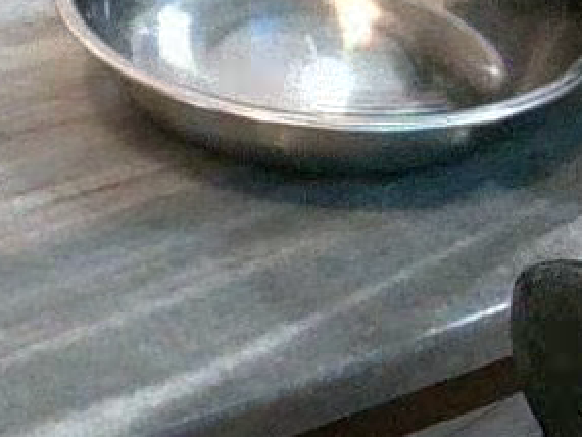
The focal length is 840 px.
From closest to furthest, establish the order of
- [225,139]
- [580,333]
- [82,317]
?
[580,333] < [82,317] < [225,139]

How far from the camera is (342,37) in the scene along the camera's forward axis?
28.2cm

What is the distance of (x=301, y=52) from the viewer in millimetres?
273

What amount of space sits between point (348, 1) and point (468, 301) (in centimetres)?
14.7

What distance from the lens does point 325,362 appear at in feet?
0.543

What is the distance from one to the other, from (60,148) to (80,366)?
8.4 centimetres

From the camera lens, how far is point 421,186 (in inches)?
8.60

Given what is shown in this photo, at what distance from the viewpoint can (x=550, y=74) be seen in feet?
0.777

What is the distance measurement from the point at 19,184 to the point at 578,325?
15.4 cm

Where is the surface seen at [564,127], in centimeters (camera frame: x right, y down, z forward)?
(7.8, -2.6, 24.7)

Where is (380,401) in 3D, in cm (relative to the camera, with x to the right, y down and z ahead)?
(1.9, 3.9, 17.8)

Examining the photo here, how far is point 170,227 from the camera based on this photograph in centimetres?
19.6

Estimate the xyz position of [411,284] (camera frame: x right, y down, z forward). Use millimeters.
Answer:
(26, 15, 186)

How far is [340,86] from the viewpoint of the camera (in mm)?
257

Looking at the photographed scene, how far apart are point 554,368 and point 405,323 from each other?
0.081 m

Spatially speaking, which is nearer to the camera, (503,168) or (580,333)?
(580,333)

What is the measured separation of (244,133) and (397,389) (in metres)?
0.071

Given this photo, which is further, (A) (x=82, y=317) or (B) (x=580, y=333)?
(A) (x=82, y=317)

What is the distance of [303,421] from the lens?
0.552 feet

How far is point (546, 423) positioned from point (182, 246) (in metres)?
0.110

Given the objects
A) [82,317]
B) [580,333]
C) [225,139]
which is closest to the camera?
[580,333]

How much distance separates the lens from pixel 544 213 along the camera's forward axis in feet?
0.696
